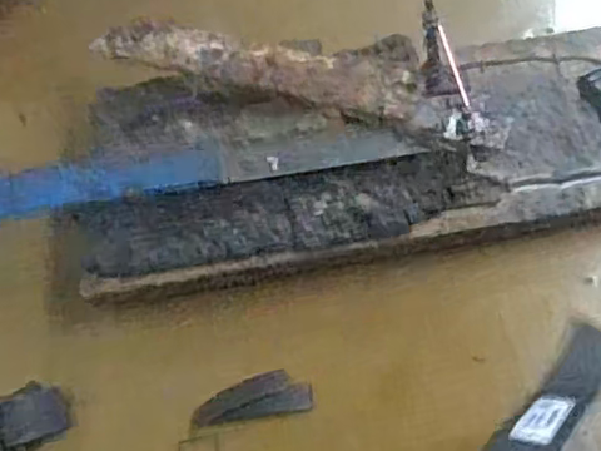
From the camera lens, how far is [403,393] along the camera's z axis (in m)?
0.439

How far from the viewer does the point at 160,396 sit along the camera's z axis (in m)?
0.463

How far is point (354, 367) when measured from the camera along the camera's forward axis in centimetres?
45.2

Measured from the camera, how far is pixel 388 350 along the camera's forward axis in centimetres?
45.4

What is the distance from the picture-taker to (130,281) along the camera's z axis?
1.541 ft

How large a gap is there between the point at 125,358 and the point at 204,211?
0.095 metres

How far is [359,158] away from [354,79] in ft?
0.160

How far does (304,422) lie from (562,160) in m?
0.222

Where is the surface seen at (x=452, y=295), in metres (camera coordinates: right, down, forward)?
(0.097, 0.043, 0.469)

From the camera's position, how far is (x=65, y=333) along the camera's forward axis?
49.0cm

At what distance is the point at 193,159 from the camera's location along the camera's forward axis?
47.4 centimetres

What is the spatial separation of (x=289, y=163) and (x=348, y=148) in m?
0.037

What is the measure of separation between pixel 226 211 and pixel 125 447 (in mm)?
140

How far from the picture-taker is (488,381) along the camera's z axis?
437mm

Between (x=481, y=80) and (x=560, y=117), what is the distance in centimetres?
6.0

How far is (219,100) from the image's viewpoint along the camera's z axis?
0.506 metres

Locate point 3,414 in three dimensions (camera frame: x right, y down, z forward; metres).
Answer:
(-0.160, 0.102, 0.472)

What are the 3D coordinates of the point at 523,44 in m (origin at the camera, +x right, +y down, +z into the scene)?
(0.162, -0.130, 0.519)
